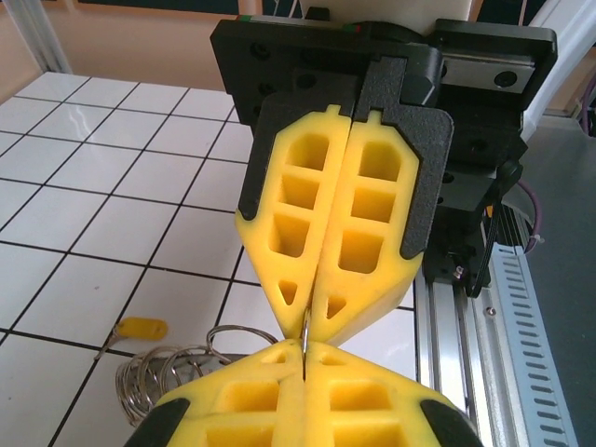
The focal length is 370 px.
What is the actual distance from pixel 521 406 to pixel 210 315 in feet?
0.993

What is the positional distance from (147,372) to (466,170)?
319mm

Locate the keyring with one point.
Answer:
[304,333]

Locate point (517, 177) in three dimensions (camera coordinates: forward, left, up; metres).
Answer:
(0.360, -0.218, 0.048)

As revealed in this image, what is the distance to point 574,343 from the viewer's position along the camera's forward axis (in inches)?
14.46

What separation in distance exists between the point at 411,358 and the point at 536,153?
1.379 ft

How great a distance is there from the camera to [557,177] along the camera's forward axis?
53.6 centimetres

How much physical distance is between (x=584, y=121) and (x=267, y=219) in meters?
0.724

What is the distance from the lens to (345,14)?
4.91 inches

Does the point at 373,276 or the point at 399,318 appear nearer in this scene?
the point at 373,276

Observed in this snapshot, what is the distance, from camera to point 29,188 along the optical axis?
0.498 metres

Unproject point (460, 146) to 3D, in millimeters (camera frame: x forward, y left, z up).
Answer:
(133, -59, 29)

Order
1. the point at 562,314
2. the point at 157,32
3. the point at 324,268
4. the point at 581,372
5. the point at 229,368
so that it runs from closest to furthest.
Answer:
the point at 229,368 < the point at 324,268 < the point at 581,372 < the point at 562,314 < the point at 157,32

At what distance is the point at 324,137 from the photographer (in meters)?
0.102

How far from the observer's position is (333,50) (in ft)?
0.360

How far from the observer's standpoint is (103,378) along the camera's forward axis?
0.335 meters

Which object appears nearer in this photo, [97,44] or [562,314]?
[562,314]

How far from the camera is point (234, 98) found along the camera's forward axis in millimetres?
137
